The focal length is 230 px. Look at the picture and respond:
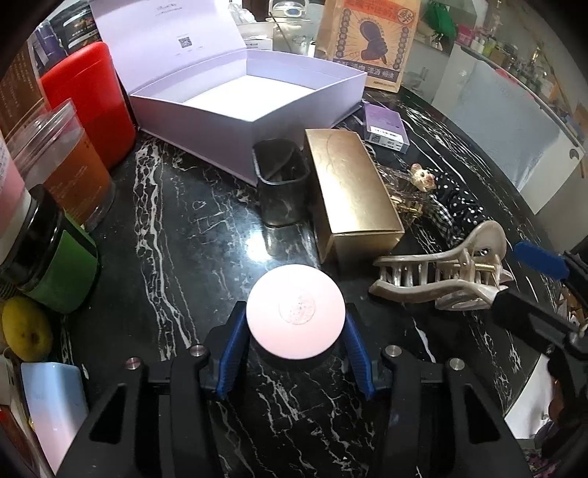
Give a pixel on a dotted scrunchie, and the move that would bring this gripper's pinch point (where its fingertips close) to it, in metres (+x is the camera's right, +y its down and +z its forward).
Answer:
(459, 206), offset (0.129, -0.067, 0.007)

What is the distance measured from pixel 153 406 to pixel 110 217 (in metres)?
0.174

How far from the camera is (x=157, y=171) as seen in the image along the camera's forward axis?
7.21 inches

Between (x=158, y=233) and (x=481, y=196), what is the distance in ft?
1.122

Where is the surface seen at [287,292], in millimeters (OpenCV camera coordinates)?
(-3, 22, 111)

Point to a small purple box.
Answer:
[386,125]

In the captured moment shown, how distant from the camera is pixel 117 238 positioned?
0.145 m

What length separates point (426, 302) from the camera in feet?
0.444

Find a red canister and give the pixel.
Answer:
(88,99)

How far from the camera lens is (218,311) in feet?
0.415

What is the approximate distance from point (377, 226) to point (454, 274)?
6.2 centimetres

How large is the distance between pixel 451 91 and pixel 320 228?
6.087ft

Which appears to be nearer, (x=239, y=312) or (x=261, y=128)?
(x=239, y=312)

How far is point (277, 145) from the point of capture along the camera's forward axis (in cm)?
14.4

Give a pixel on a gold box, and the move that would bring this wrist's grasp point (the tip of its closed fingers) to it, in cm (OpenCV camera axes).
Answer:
(349,184), offset (3.5, -7.4, 0.0)

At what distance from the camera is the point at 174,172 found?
18.3 cm

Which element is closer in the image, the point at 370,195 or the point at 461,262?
the point at 461,262

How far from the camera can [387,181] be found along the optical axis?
0.505ft

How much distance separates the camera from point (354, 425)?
0.096 meters

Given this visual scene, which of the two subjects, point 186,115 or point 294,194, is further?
point 186,115

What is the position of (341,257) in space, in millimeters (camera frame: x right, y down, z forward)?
(29, 5, 132)

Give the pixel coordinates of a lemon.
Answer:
(26, 327)

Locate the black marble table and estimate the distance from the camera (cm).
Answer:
[176,257], 14.1 cm
